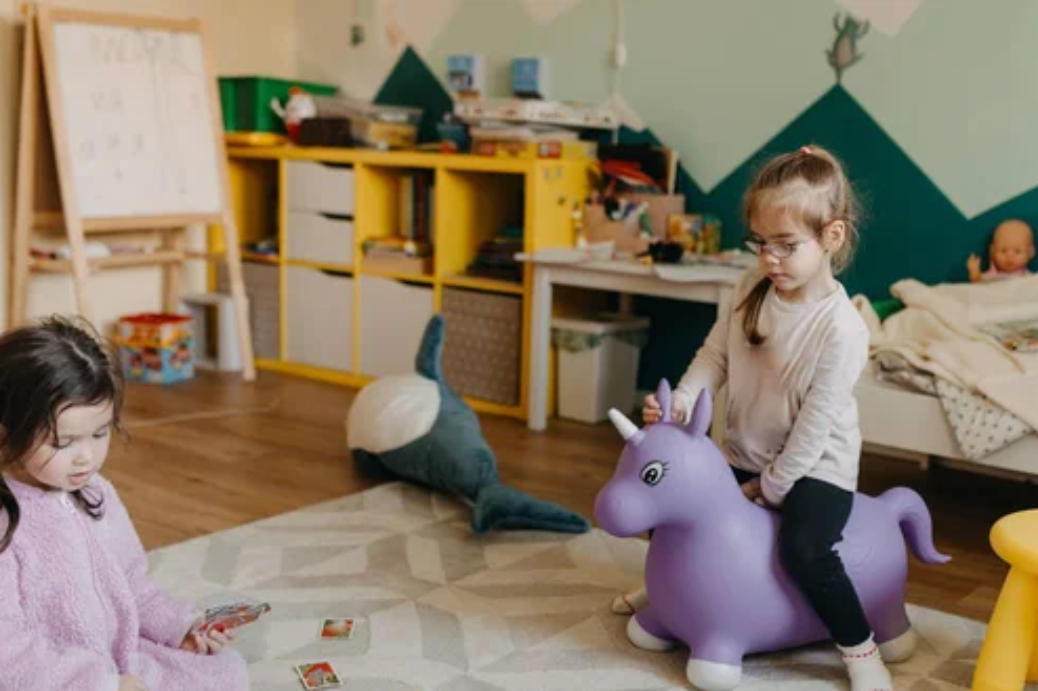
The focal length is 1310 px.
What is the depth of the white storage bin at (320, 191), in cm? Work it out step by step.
Endpoints: (286, 188), (354, 188)
Physical size ≈ 23.0 cm
Size in pixels = 354 - 286 = 68 px
Distance from the camera = focal length · physical size / size in pixels = 1310 · 23.0 / 68 = 443.1 cm
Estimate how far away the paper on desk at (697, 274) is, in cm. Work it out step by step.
Endpoints: (653, 271), (743, 271)
Physical size ≈ 24.3 cm
Size in pixels = 743 - 653 = 90 px
Distance from the camera = focal length · physical size / size in pixels = 1310 · 24.3 / 90 = 353.7 cm
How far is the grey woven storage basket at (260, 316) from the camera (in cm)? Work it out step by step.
Endpoints: (256, 261), (256, 357)
Physical size ≈ 34.4 cm
Size in pixels = 357 - 261 = 96 px
Distance from the camera = focal length · physical size / size in pixels = 1310 · 34.4 / 96 = 469.4 cm
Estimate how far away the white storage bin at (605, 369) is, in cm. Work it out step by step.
Endpoints: (599, 315), (599, 422)
Physical size ≈ 32.6 cm
Size in pixels = 422 - 315 = 107 px
Distance from the camera = focal length · physical size / size in pixels = 1310 · 32.6 / 107 = 399.1 cm
